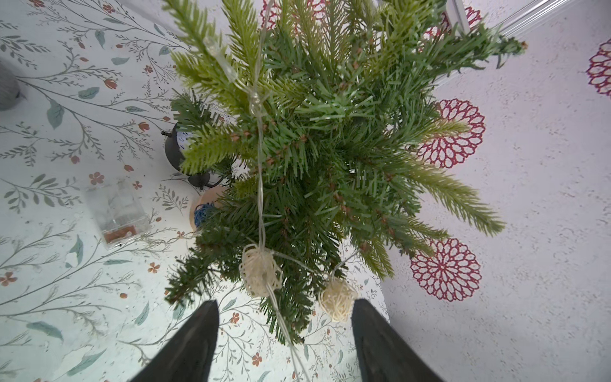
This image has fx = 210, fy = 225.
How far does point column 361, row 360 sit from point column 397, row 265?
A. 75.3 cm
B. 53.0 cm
A. 75.3 cm
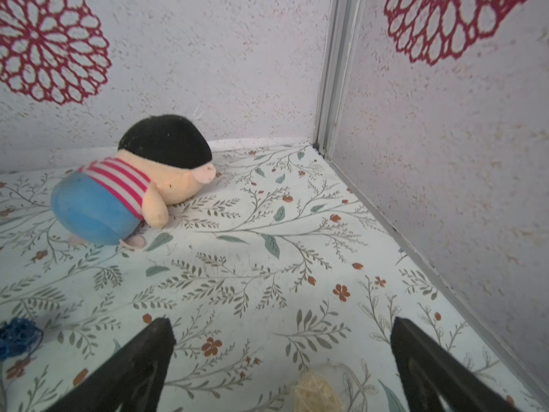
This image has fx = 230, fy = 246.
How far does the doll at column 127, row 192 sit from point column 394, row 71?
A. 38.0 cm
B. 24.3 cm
A. 38.0 cm
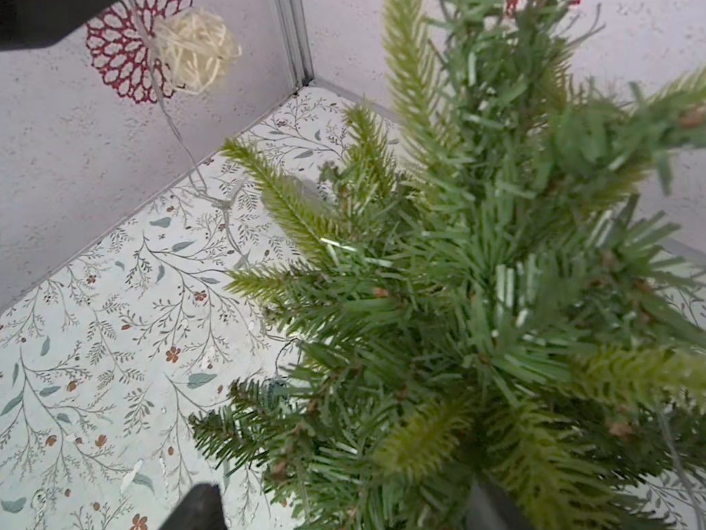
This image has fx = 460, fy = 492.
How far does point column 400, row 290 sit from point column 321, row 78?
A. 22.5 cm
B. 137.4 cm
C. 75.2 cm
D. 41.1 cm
C. 75.2 cm
